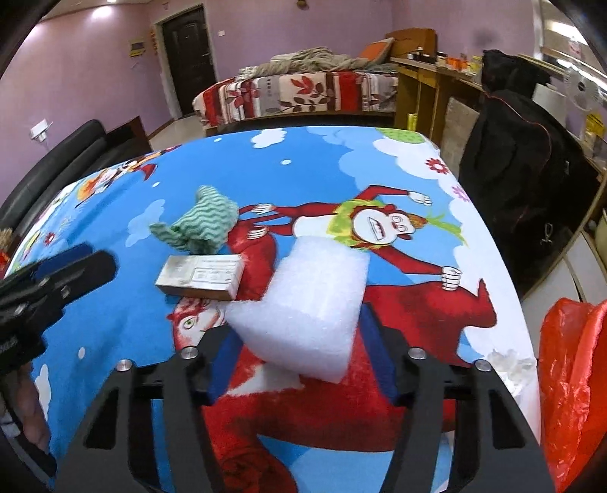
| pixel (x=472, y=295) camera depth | 14.1 cm |
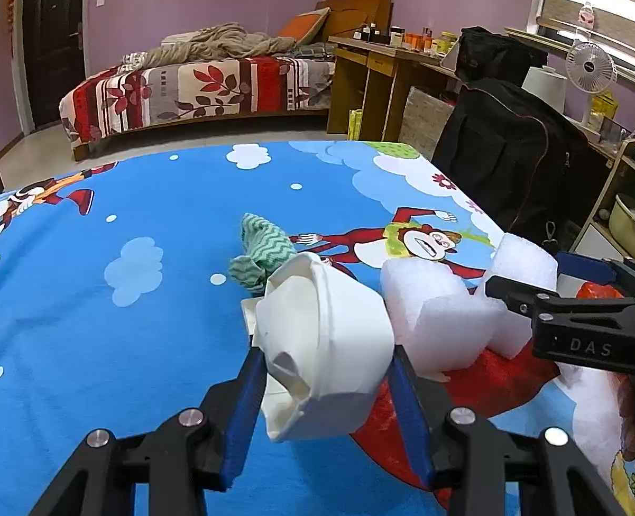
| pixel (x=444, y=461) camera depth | 6.0 cm |
